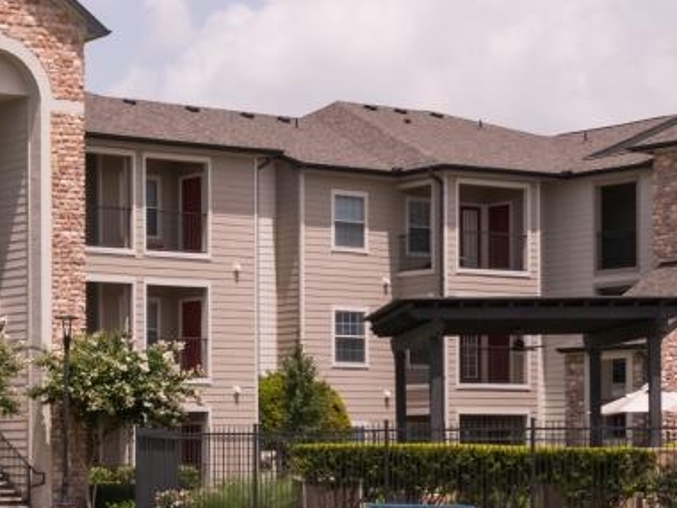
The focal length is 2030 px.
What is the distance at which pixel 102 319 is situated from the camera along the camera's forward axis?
147 ft

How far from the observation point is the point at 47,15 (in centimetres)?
4000

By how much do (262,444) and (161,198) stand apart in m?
15.1

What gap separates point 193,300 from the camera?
45.7 metres

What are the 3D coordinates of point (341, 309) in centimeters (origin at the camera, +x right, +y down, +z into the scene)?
(0, 127, 4754)

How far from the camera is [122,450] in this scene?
130 feet

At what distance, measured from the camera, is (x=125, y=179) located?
4439 cm

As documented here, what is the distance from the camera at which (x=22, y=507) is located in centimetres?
3840

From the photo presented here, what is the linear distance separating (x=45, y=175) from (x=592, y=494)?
14859mm

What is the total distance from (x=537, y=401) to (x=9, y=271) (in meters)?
14.8

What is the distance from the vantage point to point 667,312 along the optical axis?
34.7m

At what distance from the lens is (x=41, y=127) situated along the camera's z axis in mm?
39735

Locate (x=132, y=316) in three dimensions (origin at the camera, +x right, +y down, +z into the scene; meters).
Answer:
(-4.35, 1.32, 43.33)

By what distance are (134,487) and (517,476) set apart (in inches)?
300

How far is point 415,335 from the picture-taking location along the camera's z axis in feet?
117

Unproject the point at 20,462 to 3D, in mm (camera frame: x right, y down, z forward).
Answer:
(-6091, 4031, 38916)
